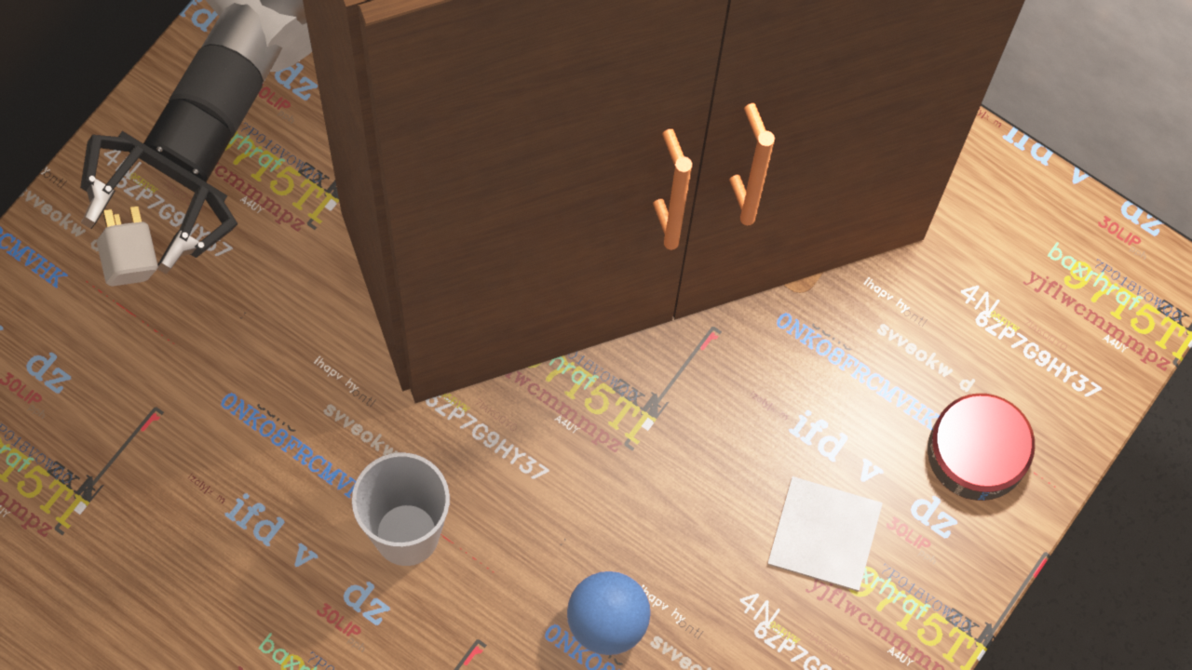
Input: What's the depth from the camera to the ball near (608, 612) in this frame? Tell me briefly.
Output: It's 6.2 feet away.
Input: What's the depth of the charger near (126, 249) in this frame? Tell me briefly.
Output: It's 6.3 feet away.
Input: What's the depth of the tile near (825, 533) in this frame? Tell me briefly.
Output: It's 6.5 feet away.
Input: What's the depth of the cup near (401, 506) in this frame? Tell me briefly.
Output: It's 6.5 feet away.
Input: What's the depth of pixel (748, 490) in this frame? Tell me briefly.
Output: It's 6.6 feet away.
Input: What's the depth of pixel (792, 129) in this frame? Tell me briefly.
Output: It's 5.7 feet away.
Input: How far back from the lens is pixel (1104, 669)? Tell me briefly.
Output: That's 8.7 feet.
